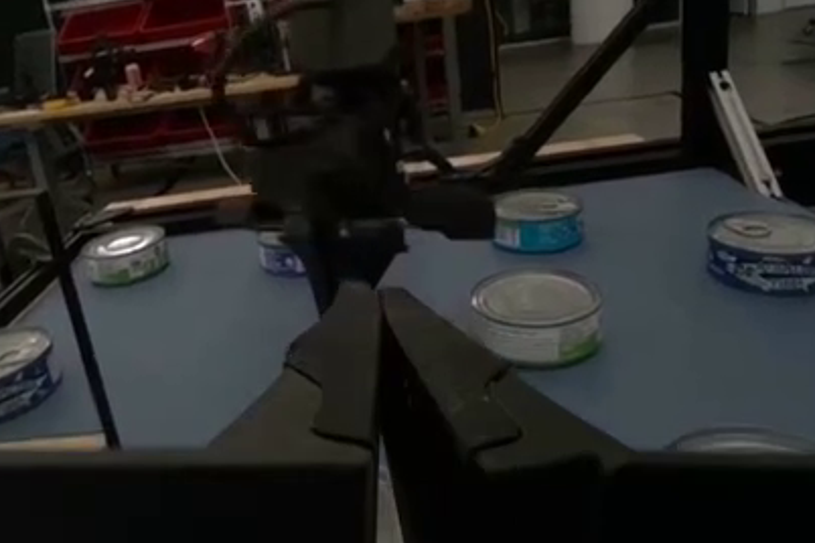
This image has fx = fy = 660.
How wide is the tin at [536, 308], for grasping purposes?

77 millimetres

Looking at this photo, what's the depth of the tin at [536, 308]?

429 millimetres

